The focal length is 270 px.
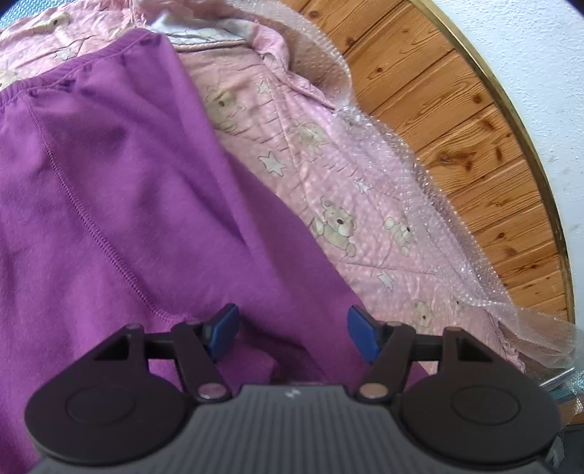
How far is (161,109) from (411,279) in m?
0.339

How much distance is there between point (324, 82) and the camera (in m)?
0.344

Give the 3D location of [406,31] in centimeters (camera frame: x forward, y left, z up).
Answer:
(24.7, -14.7, 28.1)

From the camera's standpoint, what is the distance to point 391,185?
361 millimetres

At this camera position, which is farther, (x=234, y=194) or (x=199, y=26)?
(x=199, y=26)

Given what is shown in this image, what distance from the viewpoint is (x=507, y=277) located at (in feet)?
1.409

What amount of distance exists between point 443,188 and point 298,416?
1.433 feet

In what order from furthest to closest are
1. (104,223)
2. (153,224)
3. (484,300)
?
1. (484,300)
2. (153,224)
3. (104,223)

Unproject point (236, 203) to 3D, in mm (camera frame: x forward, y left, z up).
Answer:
(167, 36, 28)

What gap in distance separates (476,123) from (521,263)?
295mm

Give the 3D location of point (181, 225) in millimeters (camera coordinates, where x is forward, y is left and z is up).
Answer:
(165, 72, 15)

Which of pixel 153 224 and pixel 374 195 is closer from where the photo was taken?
pixel 153 224

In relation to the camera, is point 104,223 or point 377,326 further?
point 104,223

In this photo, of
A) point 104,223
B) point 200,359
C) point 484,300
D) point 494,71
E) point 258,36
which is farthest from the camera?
point 484,300

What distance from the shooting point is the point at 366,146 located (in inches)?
13.31

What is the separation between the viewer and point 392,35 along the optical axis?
0.259m

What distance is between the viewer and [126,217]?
0.141 m

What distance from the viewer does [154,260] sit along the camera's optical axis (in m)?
0.149

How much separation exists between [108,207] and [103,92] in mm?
109

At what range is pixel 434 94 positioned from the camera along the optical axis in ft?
0.967

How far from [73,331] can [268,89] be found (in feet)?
1.067

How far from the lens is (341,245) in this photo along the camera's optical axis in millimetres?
274

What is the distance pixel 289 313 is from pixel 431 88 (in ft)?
1.135
